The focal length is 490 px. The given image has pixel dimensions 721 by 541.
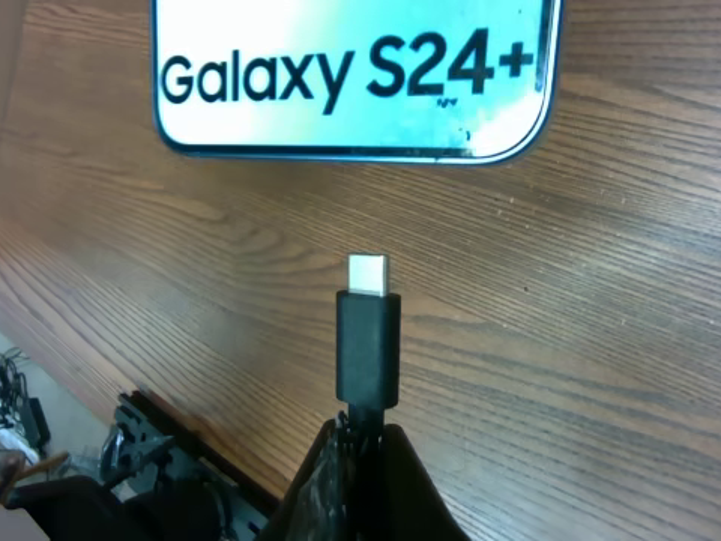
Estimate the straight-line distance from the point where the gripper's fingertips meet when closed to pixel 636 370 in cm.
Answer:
23.6

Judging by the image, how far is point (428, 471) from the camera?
33.6cm

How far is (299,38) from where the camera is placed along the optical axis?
0.265 ft

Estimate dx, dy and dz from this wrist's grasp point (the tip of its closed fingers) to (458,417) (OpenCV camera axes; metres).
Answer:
(0.064, 0.064, 0.231)

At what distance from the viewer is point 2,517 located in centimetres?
27.9

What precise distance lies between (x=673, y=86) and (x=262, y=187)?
1.007ft

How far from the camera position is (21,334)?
635 millimetres

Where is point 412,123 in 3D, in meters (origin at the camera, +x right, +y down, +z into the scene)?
(0.008, -0.023, 0.075)

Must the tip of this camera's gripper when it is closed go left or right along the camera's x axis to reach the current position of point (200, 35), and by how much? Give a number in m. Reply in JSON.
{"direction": "left", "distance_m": 0.032}

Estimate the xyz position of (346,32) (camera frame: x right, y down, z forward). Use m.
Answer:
(-0.002, -0.038, 0.078)

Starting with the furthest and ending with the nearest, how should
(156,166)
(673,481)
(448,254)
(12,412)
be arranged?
(12,412), (156,166), (448,254), (673,481)

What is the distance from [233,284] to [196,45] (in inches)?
14.31

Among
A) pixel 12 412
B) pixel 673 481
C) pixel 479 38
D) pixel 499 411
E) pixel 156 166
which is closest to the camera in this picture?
pixel 479 38

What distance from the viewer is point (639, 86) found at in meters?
0.275

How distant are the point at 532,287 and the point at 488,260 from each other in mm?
33

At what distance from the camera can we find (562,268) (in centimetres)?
29.4

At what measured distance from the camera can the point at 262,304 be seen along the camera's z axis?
0.421 m

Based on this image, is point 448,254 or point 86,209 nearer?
point 448,254

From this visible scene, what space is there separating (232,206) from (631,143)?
320 mm

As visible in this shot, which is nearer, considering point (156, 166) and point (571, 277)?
point (571, 277)

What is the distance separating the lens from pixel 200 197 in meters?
0.464

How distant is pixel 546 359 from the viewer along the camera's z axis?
298 millimetres

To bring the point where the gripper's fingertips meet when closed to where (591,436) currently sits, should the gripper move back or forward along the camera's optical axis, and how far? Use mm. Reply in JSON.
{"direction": "forward", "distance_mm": 188}

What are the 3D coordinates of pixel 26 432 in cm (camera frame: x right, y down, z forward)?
(-155.2, 75.1, 230.1)

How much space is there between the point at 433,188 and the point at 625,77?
134 mm

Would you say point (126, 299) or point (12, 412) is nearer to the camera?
point (126, 299)

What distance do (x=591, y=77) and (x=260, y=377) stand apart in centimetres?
33.3
